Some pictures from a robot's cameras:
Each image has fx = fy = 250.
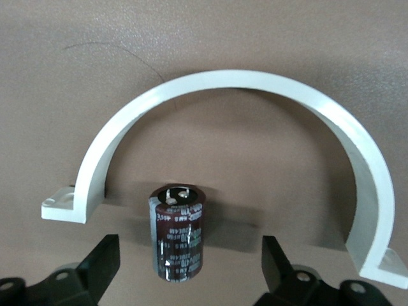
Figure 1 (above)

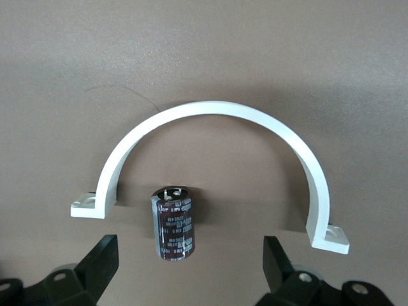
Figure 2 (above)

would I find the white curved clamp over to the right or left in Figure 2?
right

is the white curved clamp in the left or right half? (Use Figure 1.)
right

